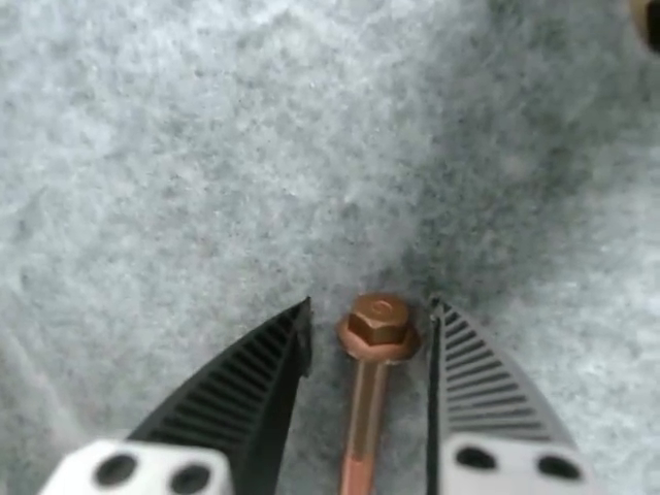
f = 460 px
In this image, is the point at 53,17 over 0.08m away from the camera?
Yes.

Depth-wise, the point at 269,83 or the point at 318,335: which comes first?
The point at 269,83.

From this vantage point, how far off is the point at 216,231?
~0.139m.

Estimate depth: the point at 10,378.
~0.167m.

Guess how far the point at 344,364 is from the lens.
~0.145m.

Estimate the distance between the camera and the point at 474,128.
~0.115m.

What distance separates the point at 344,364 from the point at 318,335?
~0.012m.

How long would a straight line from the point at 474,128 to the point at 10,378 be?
~0.177m.

